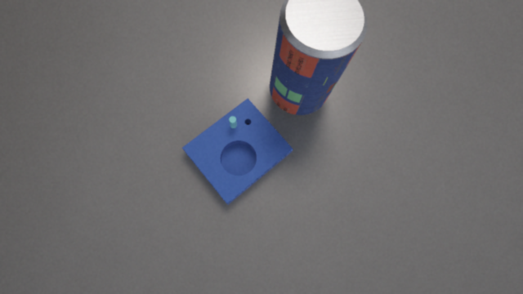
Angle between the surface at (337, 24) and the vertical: 90 degrees
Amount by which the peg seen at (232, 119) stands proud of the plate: 17 millimeters
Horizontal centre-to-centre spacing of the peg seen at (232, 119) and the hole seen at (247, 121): 15 millimeters
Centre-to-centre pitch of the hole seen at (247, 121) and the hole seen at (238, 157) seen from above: 39 millimeters
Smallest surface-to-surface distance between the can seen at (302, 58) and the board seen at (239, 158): 22 millimeters
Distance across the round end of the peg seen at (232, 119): 7 millimeters
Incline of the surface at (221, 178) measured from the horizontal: 0 degrees
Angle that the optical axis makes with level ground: 75 degrees
